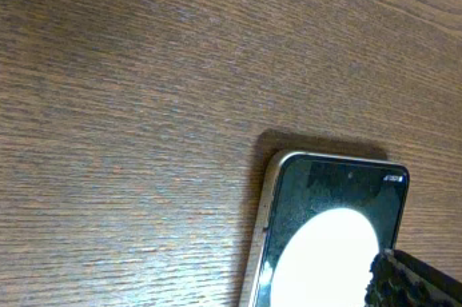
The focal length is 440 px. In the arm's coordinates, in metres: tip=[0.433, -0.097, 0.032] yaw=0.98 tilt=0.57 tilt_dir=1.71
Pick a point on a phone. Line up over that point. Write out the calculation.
Phone: pixel (333, 196)
Spot straight below the gripper: (113, 214)
Error right in the picture ≈ 0.084 m
Error up in the picture ≈ -0.001 m
Picture right, in the arm's axes = (cos(yaw), sin(yaw)) = (cos(0.98), sin(0.98)) = (0.557, 0.830)
Picture up, in the arm's axes = (-sin(yaw), cos(yaw)) = (-0.830, 0.557)
Move = error right · picture right + error up · picture up = 0.084 · (0.557, 0.830) + (-0.001) · (-0.830, 0.557) = (0.048, 0.069) m
Target = tip + move = (0.433, -0.097) + (0.048, 0.069) = (0.481, -0.028) m
Length of the move = √(0.048² + 0.069²) = 0.084 m
Already lined up (within 0.02 m)? 0.084 ≥ 0.02, so no
